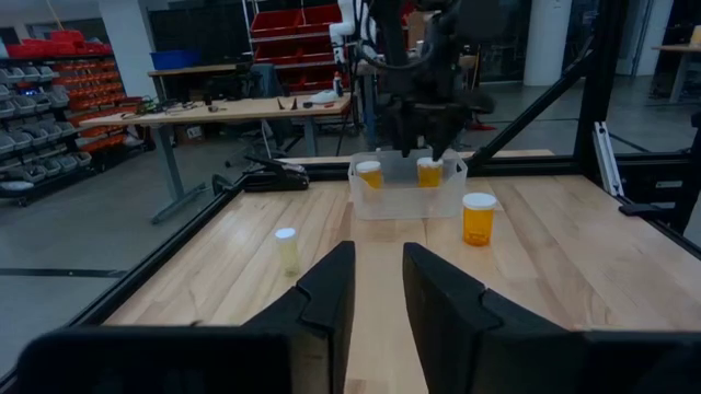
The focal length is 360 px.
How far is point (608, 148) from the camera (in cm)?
66.0
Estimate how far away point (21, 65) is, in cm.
346.7
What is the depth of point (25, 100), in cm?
336.3
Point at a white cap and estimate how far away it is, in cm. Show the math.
Pixel: (478, 201)
Edge pixels: (462, 201), (496, 201)
Apparent size = 496 - 462 = 34 px
Physical size ≈ 4.6 cm
Distance = focal length × physical size / apparent size = 360 × 4.6 / 34 = 48.7 cm
